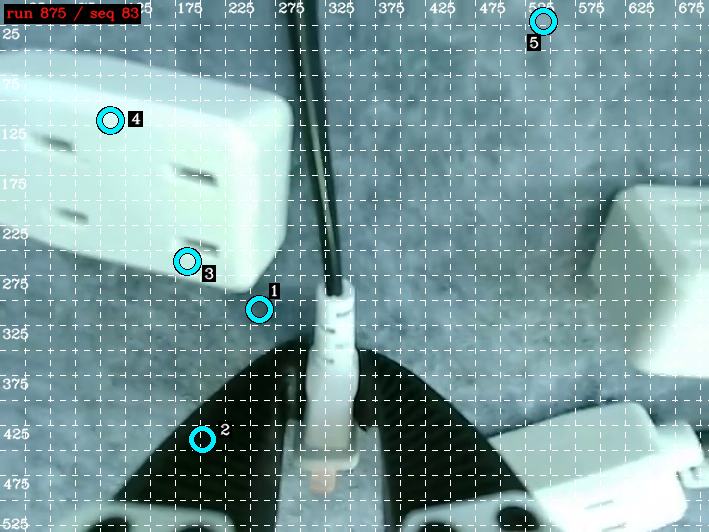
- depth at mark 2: 8.9 cm.
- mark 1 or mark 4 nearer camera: Mark 4.
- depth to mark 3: 8.5 cm.
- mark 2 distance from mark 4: 5.5 cm.
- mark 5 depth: 8.3 cm.
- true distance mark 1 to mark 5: 8.2 cm.
